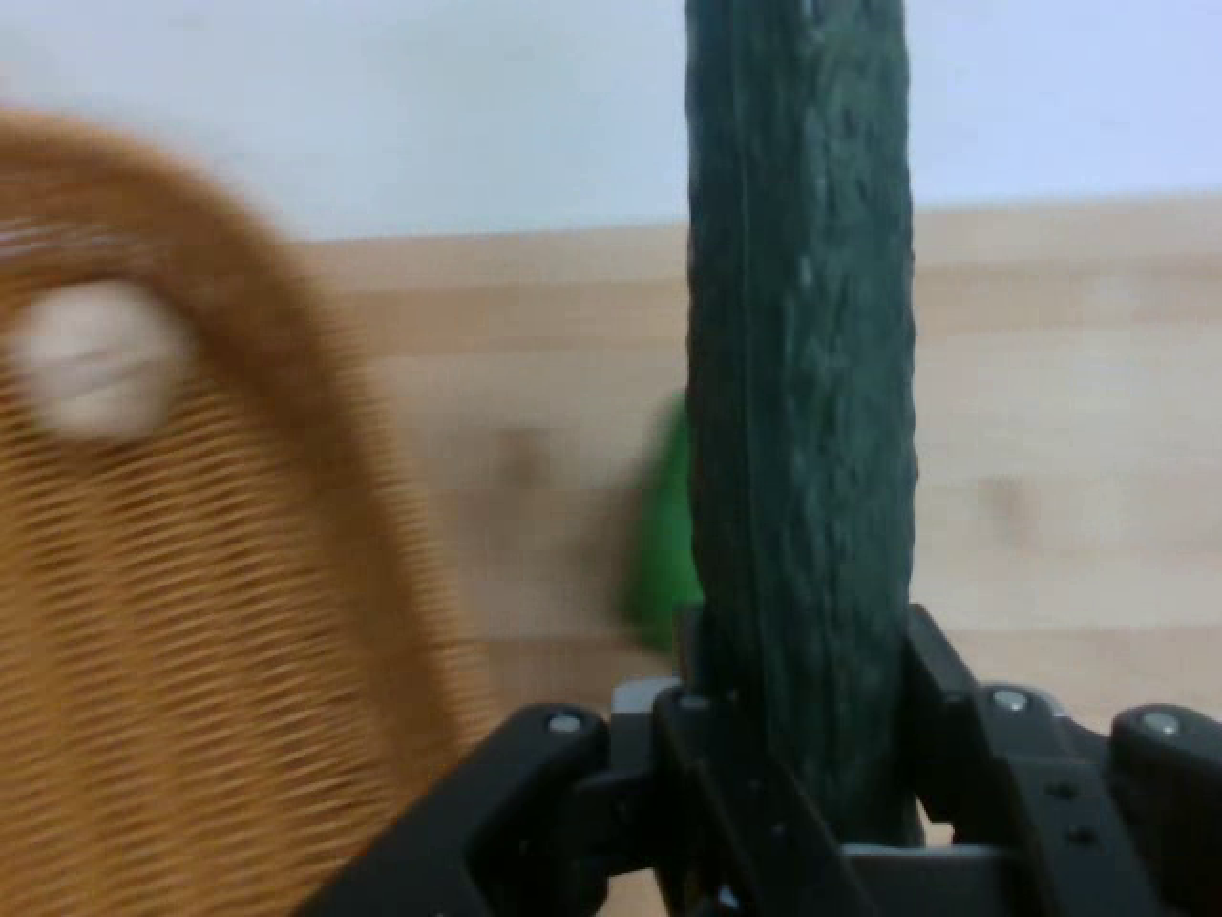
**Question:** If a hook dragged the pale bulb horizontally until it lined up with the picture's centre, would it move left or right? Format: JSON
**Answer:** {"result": "right"}

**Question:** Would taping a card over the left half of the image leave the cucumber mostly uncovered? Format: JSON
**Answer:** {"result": "yes"}

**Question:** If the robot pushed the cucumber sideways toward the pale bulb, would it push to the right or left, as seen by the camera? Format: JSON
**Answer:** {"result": "left"}

